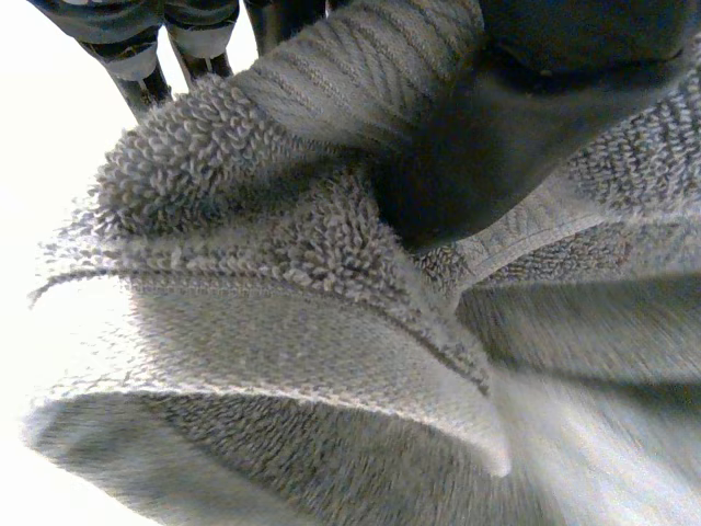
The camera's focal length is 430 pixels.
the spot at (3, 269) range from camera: 51.7 cm
